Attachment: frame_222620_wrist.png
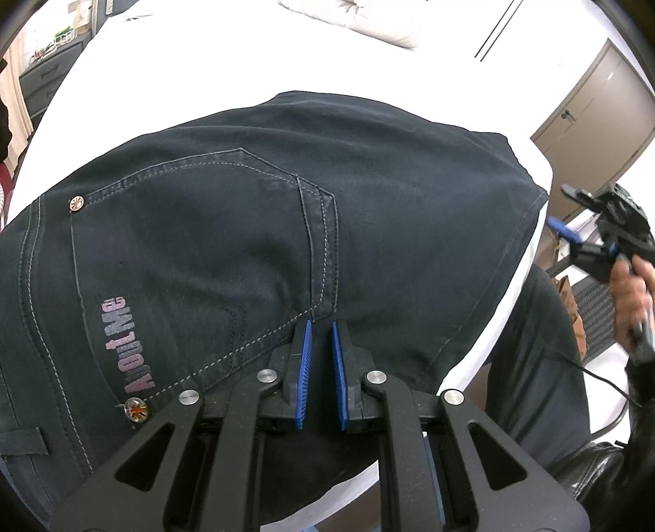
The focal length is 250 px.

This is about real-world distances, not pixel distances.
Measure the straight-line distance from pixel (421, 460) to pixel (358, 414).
About 1.1 inches.

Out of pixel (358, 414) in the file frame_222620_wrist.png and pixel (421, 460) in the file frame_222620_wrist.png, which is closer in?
Pixel (421, 460) in the file frame_222620_wrist.png.

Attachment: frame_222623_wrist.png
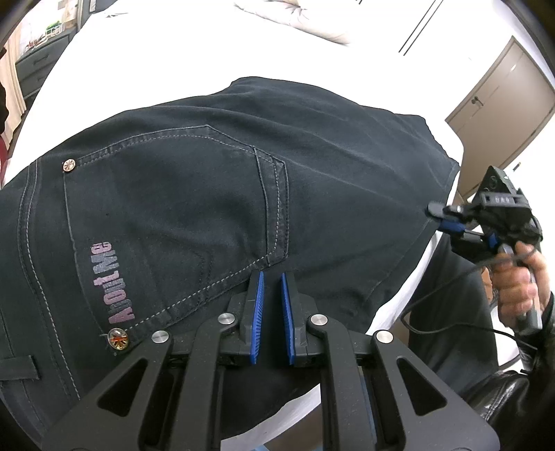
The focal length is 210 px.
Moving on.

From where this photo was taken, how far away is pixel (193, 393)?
About 1.7 inches.

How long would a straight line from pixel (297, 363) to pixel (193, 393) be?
About 1.5 inches.

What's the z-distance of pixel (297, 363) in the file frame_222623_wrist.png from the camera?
About 2.7 inches.

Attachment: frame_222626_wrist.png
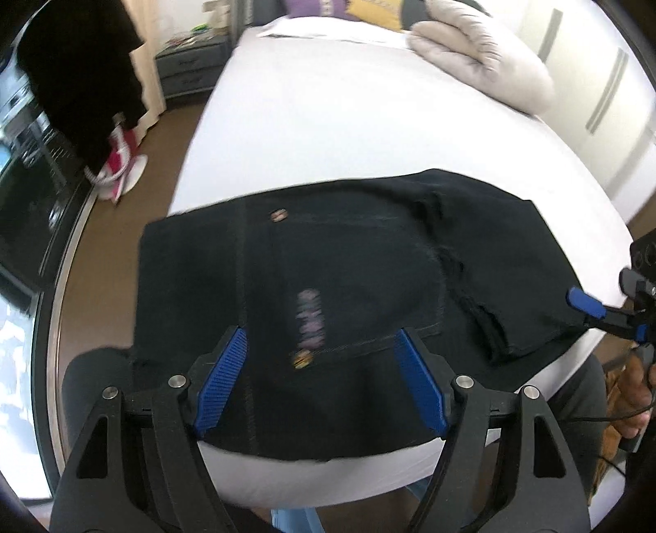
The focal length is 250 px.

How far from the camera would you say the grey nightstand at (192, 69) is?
About 44.4 inches.

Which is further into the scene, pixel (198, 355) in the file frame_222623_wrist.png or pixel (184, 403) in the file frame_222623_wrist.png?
Pixel (198, 355) in the file frame_222623_wrist.png.

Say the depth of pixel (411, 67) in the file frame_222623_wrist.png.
About 63.5 inches.

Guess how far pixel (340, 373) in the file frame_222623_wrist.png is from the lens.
About 2.1 inches.

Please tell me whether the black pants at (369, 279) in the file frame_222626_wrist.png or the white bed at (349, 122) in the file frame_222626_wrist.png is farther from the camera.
The white bed.

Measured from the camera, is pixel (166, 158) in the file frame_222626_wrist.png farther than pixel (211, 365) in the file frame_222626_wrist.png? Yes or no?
Yes.

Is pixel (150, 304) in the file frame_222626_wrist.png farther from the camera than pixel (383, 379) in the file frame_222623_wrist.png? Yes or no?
Yes.

